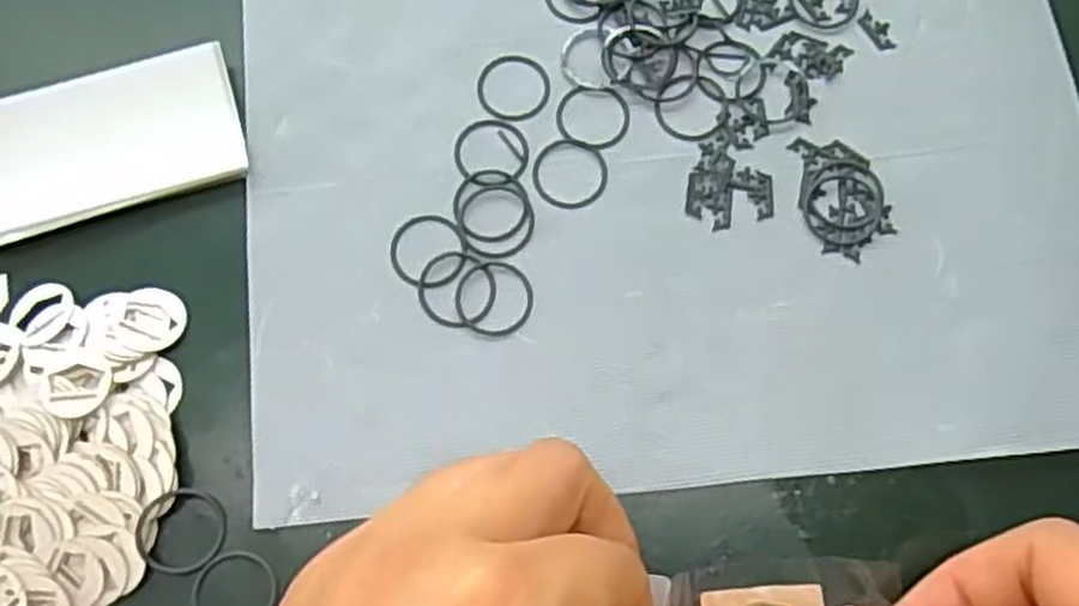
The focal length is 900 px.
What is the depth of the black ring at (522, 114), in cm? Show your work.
Opposite edges: (476, 88), (550, 88)
Actual size ≈ 2.1 cm
Size in pixels = 550 - 476 = 74 px
Depth = focal length × actual size / size in pixels = 900 × 2.1 / 74 = 25.5 cm
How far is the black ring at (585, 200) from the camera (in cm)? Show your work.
Opposite edges: (531, 174), (609, 174)
Actual size ≈ 2.1 cm
Size in pixels = 609 - 531 = 78 px
Depth = focal length × actual size / size in pixels = 900 × 2.1 / 78 = 24.2 cm
